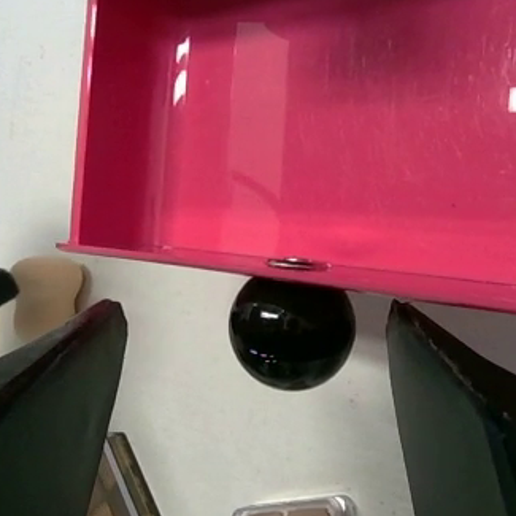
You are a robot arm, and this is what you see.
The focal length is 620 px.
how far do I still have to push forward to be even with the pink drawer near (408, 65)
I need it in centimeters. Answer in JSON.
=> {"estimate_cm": 5.0}
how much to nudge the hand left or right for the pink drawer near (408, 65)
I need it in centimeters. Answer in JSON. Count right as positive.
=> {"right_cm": 3.7}
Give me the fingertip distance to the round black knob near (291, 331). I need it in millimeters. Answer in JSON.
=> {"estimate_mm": 12}
